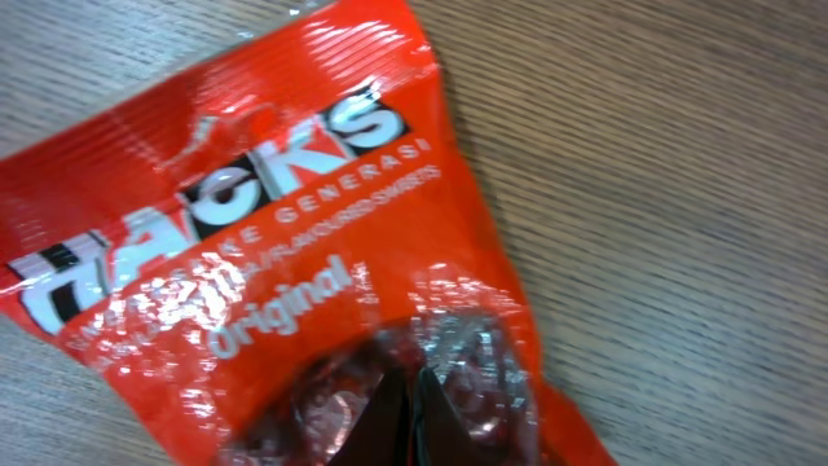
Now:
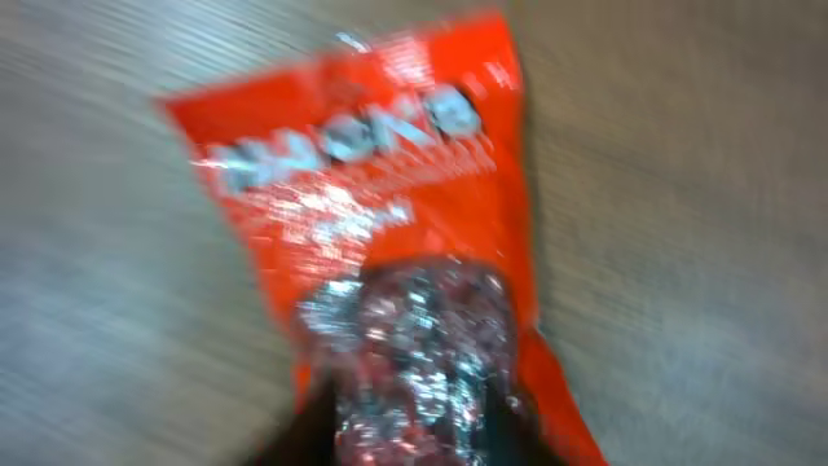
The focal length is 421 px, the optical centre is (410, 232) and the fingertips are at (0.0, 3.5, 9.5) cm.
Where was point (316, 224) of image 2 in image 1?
[206, 331]
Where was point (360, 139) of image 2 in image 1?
[239, 188]
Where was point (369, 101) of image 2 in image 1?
[242, 135]
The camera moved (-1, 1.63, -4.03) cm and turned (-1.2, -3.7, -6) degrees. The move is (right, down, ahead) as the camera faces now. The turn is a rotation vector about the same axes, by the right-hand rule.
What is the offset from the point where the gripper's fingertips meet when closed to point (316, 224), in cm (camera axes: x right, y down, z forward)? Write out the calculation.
Match in image 1: (206, 331)
Lens distortion: small
With the camera's turn undone = (206, 331) rotated by (1.2, 3.7, 6) degrees = (231, 299)
Parallax in x = 231 - 316 = -85 px
Pixels from centre = 231 - 410 = -179 px
Depth = (focal length * move right - pixels from centre * move ahead) / parallax = (421 * (-1) - (-179) * (-4.03)) / (-85) = (-421 - 721.37) / (-85) = -1142.37 / (-85) = 13.4 cm
Right of the camera = (x - centre x) * depth / focal length = (316 - 410) * 13.4 / 421 = -3.0 cm
Down from the camera = (y - centre y) * depth / focal length = (224 - 232) * 13.4 / 421 = -0.3 cm
From the fingertips = (right, down, depth) - fingertips = (-3.0, -0.3, 13.4) - (0.0, 3.5, 9.5) = (-3.0, -3.8, 3.9) cm
If I closed now, would that point be between the fingertips? no
